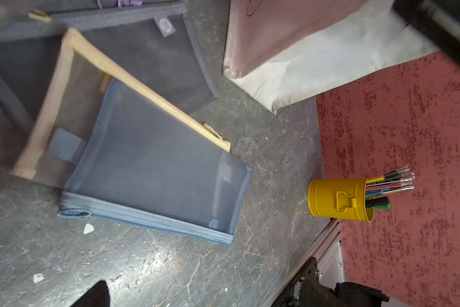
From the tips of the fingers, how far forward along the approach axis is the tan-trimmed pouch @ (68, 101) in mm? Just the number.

117

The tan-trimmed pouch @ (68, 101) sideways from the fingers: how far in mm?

left 118

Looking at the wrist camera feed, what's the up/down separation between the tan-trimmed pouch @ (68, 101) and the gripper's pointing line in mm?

up 64

